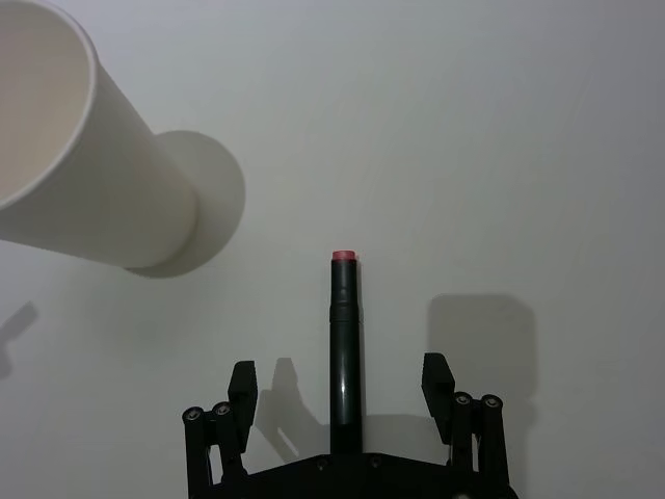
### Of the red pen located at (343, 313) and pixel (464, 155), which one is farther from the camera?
pixel (464, 155)

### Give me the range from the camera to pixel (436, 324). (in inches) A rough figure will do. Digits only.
8

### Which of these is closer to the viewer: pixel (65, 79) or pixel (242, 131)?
pixel (65, 79)

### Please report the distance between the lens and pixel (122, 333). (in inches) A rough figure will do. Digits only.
9

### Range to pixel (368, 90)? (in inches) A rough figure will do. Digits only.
10

